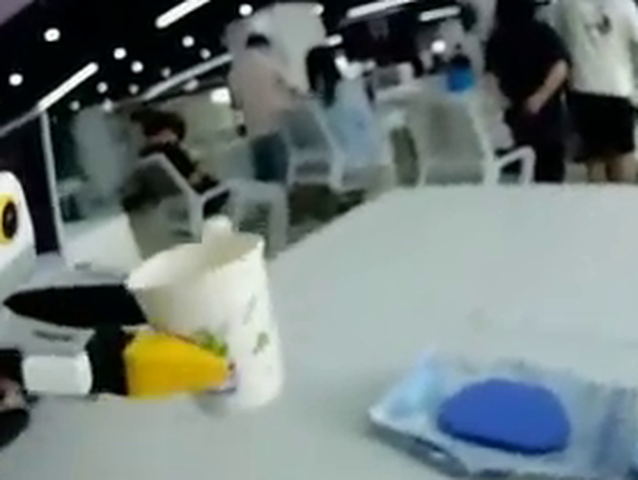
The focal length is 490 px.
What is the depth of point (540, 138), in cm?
223.4
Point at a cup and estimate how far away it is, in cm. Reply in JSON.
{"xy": [200, 292], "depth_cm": 21.7}
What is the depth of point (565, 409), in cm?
33.0
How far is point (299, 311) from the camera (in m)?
0.667
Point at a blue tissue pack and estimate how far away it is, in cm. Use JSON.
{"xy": [483, 419], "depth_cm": 35.3}
